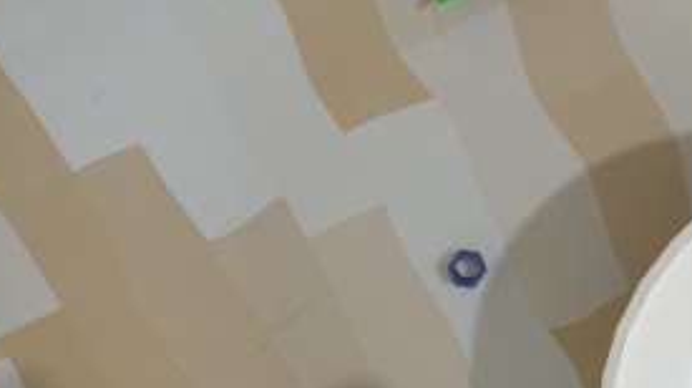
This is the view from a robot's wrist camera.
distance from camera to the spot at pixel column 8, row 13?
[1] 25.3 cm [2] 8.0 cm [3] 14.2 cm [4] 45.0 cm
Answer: 1
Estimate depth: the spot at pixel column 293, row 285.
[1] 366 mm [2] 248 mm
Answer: 2
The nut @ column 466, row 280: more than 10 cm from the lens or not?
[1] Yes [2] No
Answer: 1
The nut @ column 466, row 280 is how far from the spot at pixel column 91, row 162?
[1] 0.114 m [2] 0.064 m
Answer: 1
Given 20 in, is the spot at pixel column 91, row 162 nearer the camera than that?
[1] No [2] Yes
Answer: 2
